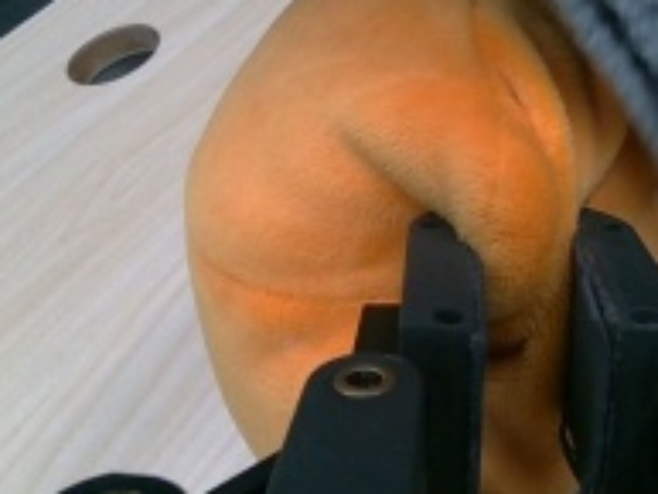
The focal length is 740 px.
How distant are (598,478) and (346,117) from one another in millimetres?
53

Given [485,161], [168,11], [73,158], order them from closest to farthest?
[485,161] < [73,158] < [168,11]

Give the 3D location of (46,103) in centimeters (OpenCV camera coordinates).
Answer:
(-13.9, -7.2, 39.7)

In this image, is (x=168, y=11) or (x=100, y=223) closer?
(x=100, y=223)

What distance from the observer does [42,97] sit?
15.86 inches

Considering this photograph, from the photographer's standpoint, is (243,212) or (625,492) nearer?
(625,492)

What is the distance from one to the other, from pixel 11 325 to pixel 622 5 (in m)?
0.26

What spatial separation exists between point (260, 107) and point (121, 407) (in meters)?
0.18

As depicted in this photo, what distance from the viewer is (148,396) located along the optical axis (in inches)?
10.16

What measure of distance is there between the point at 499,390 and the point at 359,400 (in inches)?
1.19

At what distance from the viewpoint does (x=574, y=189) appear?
0.297ft

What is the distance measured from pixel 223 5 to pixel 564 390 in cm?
36.2

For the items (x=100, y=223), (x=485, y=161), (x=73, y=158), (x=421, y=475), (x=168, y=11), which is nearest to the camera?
(x=421, y=475)

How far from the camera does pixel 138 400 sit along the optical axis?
0.26 m

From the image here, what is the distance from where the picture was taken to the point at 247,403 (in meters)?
0.12

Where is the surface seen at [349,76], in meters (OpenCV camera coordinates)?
(0.003, -0.022, 0.095)

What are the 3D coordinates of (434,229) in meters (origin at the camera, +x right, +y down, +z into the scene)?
(0.014, -0.002, 0.095)

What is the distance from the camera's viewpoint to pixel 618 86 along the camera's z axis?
3.87 inches

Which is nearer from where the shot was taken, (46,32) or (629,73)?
(629,73)

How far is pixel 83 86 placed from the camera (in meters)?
0.40

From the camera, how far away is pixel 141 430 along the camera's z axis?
25.0 centimetres

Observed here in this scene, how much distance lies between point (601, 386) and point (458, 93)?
0.04m

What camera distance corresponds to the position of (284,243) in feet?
0.34
